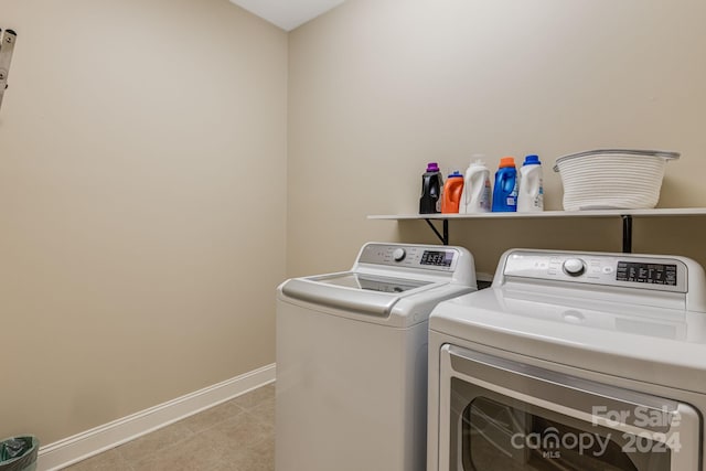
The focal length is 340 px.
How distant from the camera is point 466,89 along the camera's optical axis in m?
1.77

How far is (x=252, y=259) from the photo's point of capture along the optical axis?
2.52m

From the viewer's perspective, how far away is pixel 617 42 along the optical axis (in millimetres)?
1353

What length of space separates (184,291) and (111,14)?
5.14ft

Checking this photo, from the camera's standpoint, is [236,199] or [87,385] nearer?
[87,385]

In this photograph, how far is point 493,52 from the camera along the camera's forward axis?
167cm

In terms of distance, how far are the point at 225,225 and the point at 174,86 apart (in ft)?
2.95

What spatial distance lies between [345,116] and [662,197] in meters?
1.72

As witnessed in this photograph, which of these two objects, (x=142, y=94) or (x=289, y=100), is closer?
(x=142, y=94)

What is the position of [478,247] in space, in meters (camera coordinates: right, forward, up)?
(0.64, 1.74, -0.06)

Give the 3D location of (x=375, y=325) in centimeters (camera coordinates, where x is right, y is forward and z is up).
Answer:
(7, 109, -29)

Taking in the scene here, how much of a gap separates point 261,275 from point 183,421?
40.6 inches

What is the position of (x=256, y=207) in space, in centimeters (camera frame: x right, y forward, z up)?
(-71, 253, 20)

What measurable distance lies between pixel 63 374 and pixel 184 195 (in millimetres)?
1103

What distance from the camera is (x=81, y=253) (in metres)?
1.74

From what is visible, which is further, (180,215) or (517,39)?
(180,215)

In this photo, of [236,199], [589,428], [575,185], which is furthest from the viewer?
[236,199]

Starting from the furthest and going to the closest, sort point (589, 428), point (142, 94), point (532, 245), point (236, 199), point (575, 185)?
point (236, 199), point (142, 94), point (532, 245), point (575, 185), point (589, 428)

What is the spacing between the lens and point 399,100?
2.04m

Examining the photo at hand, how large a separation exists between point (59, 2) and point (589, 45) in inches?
94.6

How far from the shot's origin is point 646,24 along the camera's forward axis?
4.25ft

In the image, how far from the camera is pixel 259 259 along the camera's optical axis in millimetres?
2570

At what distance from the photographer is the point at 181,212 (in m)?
2.12
